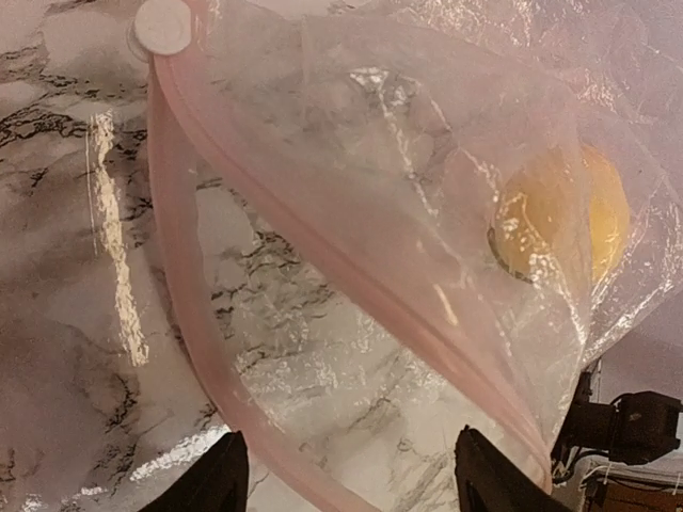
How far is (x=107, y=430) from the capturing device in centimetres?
9.7

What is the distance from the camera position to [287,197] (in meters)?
0.15

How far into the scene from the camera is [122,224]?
107 millimetres

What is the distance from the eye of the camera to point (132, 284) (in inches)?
4.27

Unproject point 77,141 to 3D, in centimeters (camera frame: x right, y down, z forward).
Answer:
(-9.3, -4.2, 9.5)

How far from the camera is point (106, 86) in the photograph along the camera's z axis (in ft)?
0.33

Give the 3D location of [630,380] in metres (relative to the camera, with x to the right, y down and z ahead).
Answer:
(0.534, 0.221, 0.513)

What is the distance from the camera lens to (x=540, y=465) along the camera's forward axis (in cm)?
32.4

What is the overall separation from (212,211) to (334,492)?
5.63 inches

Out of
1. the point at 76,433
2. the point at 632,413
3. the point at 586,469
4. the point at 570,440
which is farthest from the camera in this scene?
the point at 586,469

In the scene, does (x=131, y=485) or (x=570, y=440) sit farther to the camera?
(x=570, y=440)

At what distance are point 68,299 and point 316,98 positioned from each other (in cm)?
13.3

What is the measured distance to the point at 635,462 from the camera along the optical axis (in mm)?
276

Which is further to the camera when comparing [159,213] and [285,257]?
[285,257]

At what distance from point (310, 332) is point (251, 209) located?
0.06m

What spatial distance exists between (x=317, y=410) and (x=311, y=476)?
0.111 feet

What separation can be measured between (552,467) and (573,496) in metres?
0.26

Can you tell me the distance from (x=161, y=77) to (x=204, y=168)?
0.137ft

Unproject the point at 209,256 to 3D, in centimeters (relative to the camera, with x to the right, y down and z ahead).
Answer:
(-5.1, -0.3, 12.7)

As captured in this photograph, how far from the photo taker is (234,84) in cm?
13.5

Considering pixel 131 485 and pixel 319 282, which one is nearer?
pixel 131 485

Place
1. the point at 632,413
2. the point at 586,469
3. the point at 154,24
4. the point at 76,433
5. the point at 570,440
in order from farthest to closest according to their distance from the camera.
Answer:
the point at 586,469 → the point at 570,440 → the point at 632,413 → the point at 154,24 → the point at 76,433

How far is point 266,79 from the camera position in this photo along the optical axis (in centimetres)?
14.2
